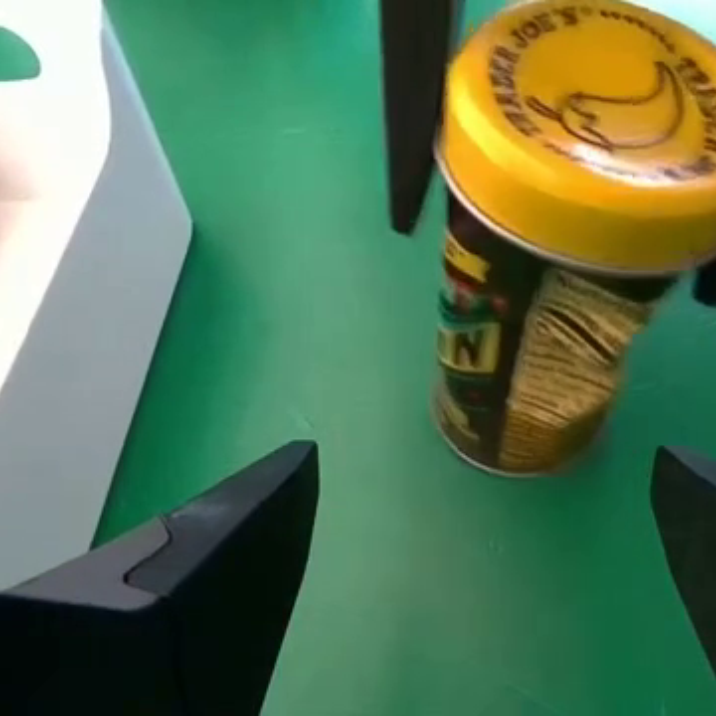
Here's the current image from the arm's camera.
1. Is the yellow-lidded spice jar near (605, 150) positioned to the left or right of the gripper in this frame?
right
